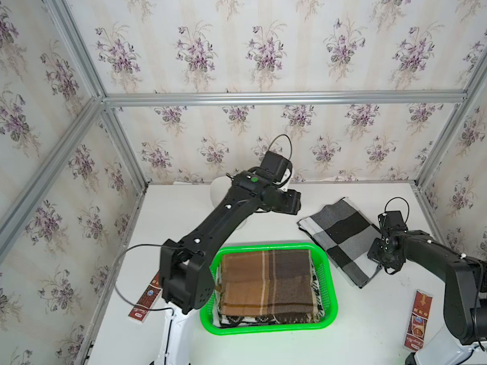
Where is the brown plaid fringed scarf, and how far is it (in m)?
(280, 285), 0.841 m
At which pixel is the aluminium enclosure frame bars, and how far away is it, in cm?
(108, 100), 95.5 cm
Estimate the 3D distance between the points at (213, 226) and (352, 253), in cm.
58.7
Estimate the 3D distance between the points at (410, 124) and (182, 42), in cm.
82.6
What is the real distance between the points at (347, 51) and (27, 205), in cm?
93.8
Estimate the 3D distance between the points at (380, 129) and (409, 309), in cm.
64.0
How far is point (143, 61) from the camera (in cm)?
89.1
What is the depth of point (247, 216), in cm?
62.4
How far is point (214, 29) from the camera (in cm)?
83.7
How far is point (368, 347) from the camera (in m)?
0.822
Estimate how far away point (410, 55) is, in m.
0.898
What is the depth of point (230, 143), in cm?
112.8
